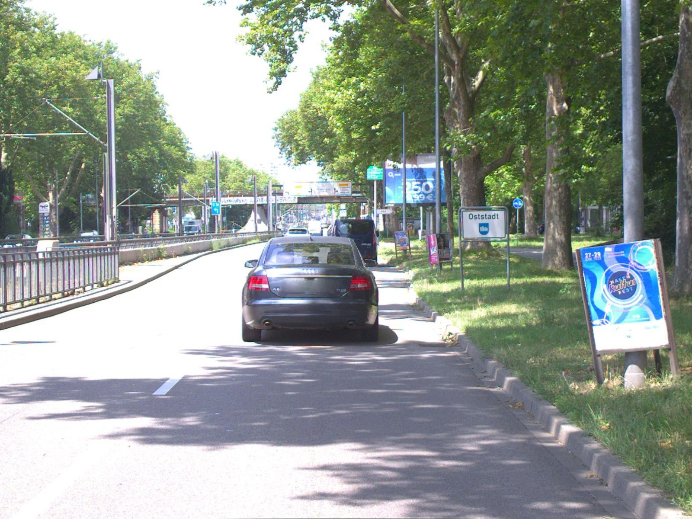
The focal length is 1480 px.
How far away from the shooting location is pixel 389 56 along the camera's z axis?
243 feet

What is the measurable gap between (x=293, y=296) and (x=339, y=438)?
8.13 meters

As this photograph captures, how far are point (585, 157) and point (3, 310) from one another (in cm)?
1354

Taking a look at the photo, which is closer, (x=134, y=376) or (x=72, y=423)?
(x=72, y=423)

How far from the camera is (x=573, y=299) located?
23371 millimetres

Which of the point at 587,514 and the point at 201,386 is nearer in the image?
the point at 587,514

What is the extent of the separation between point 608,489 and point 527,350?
21.8 feet

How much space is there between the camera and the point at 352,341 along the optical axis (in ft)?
62.7

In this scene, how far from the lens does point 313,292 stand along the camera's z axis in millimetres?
18608

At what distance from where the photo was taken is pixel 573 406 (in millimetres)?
11382

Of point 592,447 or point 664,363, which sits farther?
point 664,363

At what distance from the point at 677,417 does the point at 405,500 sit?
2.46 metres

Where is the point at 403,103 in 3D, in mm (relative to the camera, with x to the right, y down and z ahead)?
(2794, -7478, 71558)

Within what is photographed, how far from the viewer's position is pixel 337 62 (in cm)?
7381

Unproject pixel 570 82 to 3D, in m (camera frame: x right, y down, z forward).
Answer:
(5.76, -4.51, 37.97)

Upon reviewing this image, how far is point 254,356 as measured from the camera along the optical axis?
1699 centimetres

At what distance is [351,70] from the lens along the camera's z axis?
73632 millimetres

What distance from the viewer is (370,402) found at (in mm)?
12722

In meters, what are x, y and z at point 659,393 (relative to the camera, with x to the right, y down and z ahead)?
(2.35, 1.00, 11.14)

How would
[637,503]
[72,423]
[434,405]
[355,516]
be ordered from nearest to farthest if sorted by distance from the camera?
1. [355,516]
2. [637,503]
3. [72,423]
4. [434,405]

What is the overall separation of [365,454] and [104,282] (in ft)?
82.1

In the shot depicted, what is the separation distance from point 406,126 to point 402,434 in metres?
60.5

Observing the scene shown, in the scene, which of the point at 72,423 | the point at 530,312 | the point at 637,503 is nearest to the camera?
the point at 637,503
